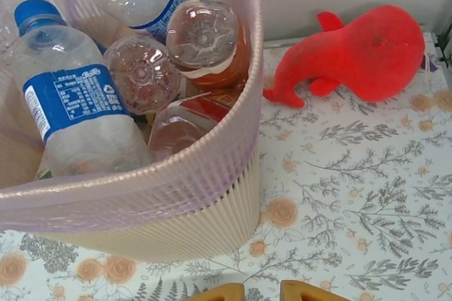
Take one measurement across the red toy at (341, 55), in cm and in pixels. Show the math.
Actual span ≈ 18.8 cm
Edges: (281, 60), (423, 50)
Apparent span = sqrt((423 - 281)^2 + (60 - 50)^2) = 142 px
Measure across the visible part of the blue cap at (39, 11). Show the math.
Actual span ≈ 2.8 cm
Edges: (15, 20), (55, 6)
Apparent span = sqrt((55 - 15)^2 + (20 - 6)^2) = 42 px
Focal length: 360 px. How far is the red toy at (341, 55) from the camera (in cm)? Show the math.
Distance = focal length * actual span / apparent span = 360 * 18.8 / 142 = 47.7 cm
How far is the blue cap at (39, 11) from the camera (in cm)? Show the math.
Distance = focal length * actual span / apparent span = 360 * 2.8 / 42 = 24.0 cm
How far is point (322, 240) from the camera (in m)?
0.449
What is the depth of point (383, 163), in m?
0.485
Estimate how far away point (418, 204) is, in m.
0.458
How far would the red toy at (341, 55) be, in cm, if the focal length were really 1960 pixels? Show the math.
Distance = focal length * actual span / apparent span = 1960 * 18.8 / 142 = 259.5 cm
